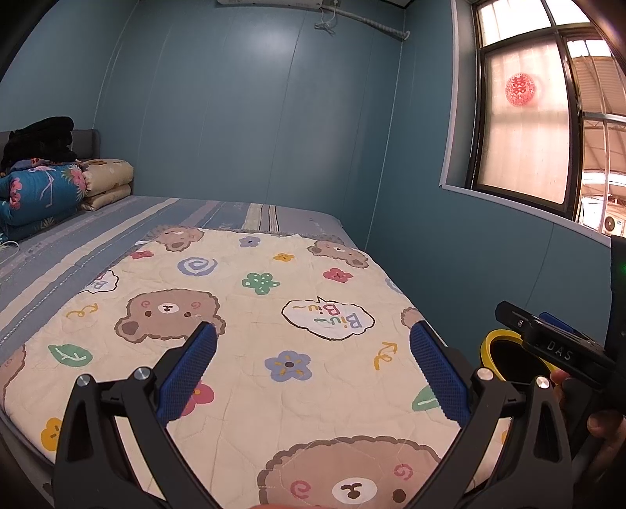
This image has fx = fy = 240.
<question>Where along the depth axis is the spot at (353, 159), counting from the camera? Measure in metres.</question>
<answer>about 1.753 metres</answer>
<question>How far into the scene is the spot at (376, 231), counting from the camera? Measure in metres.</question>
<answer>about 1.839 metres</answer>
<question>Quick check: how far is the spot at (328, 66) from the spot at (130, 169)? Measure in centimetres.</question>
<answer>about 178.7 centimetres</answer>
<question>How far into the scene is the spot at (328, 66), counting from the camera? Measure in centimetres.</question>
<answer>about 145.4 centimetres</answer>
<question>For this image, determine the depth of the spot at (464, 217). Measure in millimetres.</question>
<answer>about 887 millimetres</answer>
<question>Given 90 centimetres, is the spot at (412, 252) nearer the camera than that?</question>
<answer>no</answer>
